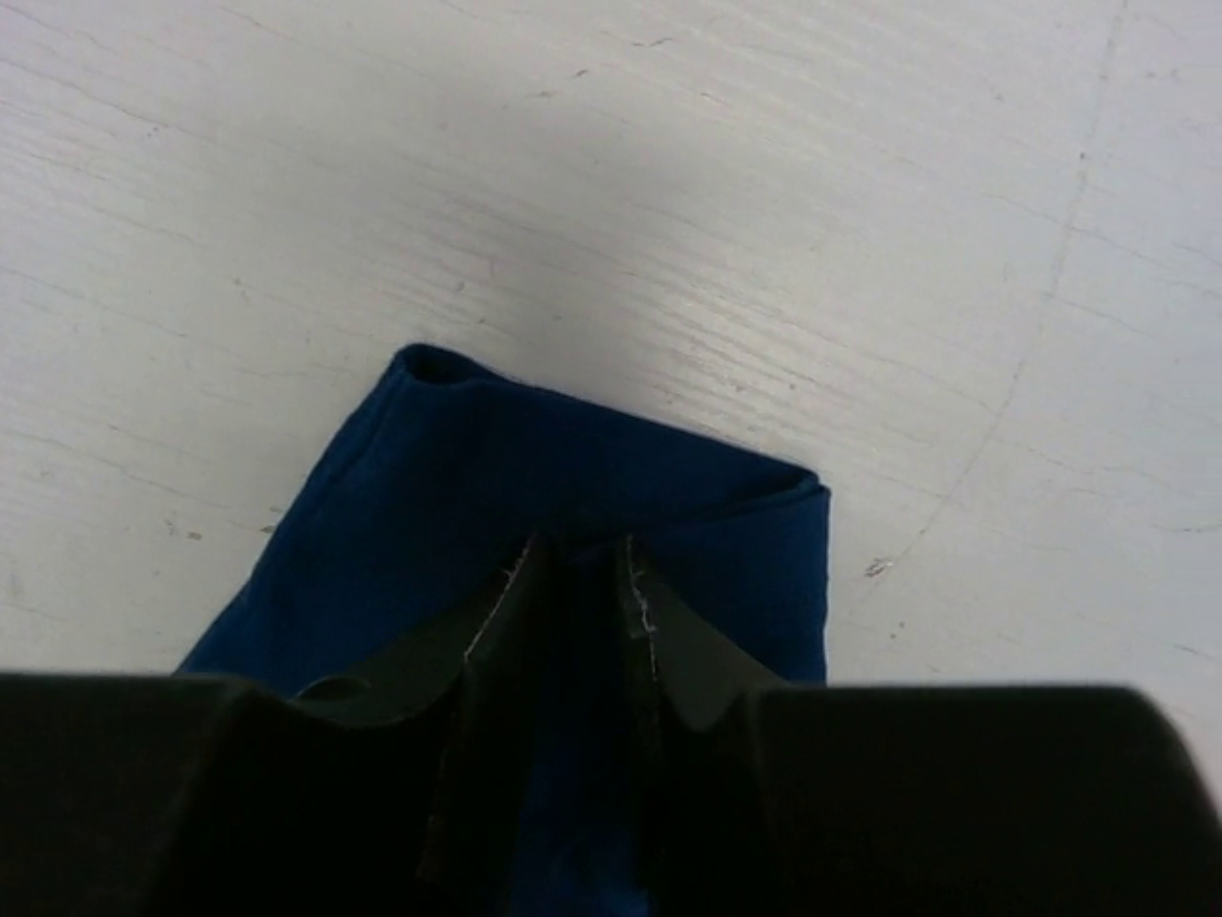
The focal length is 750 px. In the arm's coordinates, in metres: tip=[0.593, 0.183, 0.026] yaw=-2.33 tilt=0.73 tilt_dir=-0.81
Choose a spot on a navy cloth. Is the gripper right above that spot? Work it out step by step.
Navy cloth: pixel (461, 459)
Where the gripper would land: (579, 553)
Error right in the image ≈ -0.023 m
Error up in the image ≈ 0.018 m
Image right, in the arm's axes = (cos(yaw), sin(yaw)) = (cos(-2.33), sin(-2.33)) = (-0.688, -0.725)
Image up, in the arm's axes = (-sin(yaw), cos(yaw)) = (0.725, -0.688)
Move = error right × image right + error up × image up = -0.023 × (-0.688, -0.725) + 0.018 × (0.725, -0.688) = (0.029, 0.004) m
Goal = tip + move = (0.593, 0.183) + (0.029, 0.004) = (0.622, 0.187) m
Distance to move = √(0.029² + 0.004²) = 0.029 m
Lined up (within 0.02 m)? 0.029 ≥ 0.02, so no
